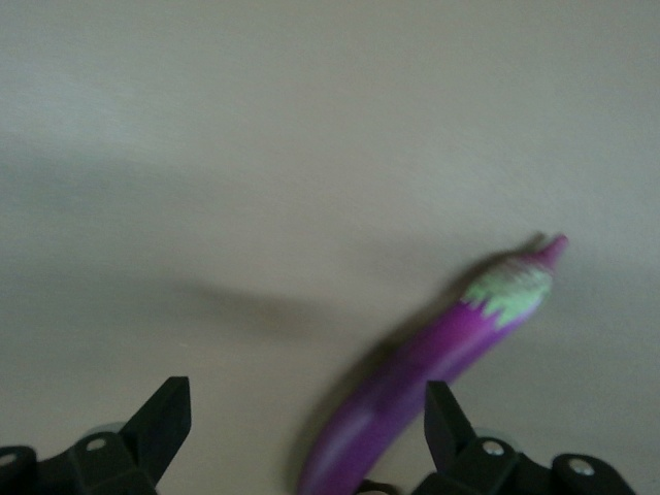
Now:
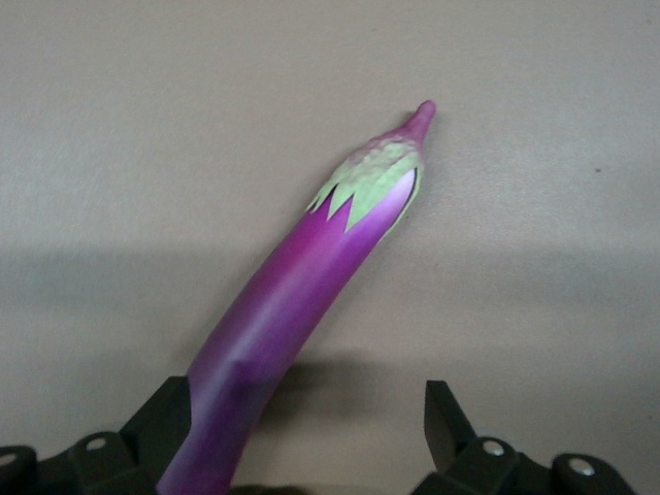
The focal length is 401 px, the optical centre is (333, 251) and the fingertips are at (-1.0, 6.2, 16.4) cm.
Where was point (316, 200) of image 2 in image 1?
[470, 297]
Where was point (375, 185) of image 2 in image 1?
[522, 301]
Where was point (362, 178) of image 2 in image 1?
[514, 296]
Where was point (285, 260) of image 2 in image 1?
[446, 340]
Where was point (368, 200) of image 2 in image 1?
[515, 312]
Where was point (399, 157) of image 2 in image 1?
[542, 283]
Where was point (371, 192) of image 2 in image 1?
[518, 307]
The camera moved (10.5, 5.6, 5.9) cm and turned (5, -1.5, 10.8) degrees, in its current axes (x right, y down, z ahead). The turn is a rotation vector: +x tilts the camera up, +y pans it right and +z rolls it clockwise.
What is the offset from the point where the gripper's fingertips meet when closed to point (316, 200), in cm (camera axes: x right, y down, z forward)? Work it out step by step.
Match in image 1: (470, 297)
Lens distortion: small
With the camera's turn undone = (470, 297) rotated by (-5, 1.5, -10.8) degrees = (493, 305)
Shift in x = 493 - 316 = 177 px
Pixels from centre = 493 - 333 = 160 px
Depth = (focal length · move right - pixels from centre · move ahead) / shift = (401 · 10.5 - 160 · 5.9) / 177 = (4210.5 - 944) / 177 = 3266.5 / 177 = 18.5 cm
Right of the camera = (x - centre x) · depth / focal length = (316 - 333) · 18.5 / 401 = -0.8 cm
Down from the camera = (y - centre y) · depth / focal length = (200 - 251) · 18.5 / 401 = -2.4 cm
From the fingertips = (right, down, depth) - fingertips = (-0.8, -2.4, 18.5) - (-1.0, 6.2, 16.4) = (0.2, -8.6, 2.1) cm
Between the fingers? no
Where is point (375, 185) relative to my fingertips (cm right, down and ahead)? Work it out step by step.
Match in image 1: (522, 301)
Lens distortion: small
With the camera's turn undone = (522, 301) rotated by (-5, 1.5, -10.8) degrees = (547, 299)
Shift in x = 547 - 375 = 172 px
Pixels from centre = 547 - 333 = 214 px
Depth = (focal length · move right - pixels from centre · move ahead) / shift = (401 · 10.5 - 214 · 5.9) / 172 = (4210.5 - 1262.6) / 172 = 2947.9 / 172 = 17.1 cm
Right of the camera = (x - centre x) · depth / focal length = (375 - 333) · 17.1 / 401 = 1.8 cm
Down from the camera = (y - centre y) · depth / focal length = (185 - 251) · 17.1 / 401 = -2.8 cm
From the fingertips = (right, down, depth) - fingertips = (1.8, -2.8, 17.1) - (-1.0, 6.2, 16.4) = (2.8, -9.0, 0.7) cm
Between the fingers? no
